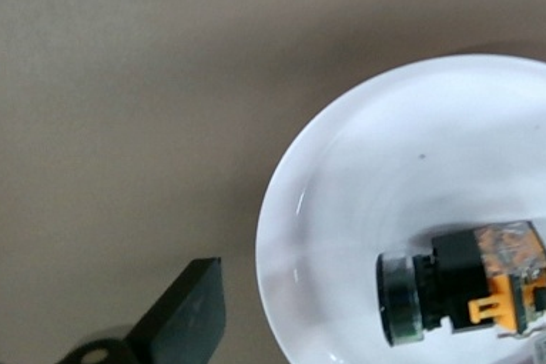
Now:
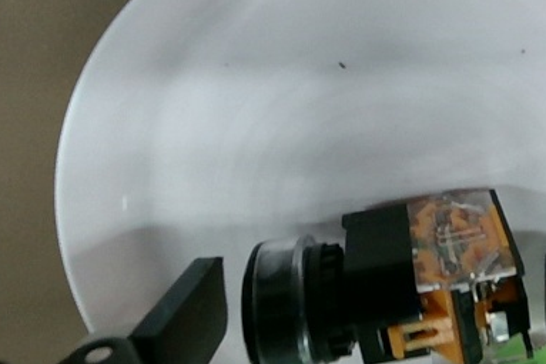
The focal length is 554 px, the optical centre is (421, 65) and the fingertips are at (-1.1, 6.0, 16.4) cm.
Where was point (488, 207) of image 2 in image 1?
[527, 231]
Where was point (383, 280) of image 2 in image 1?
[463, 272]
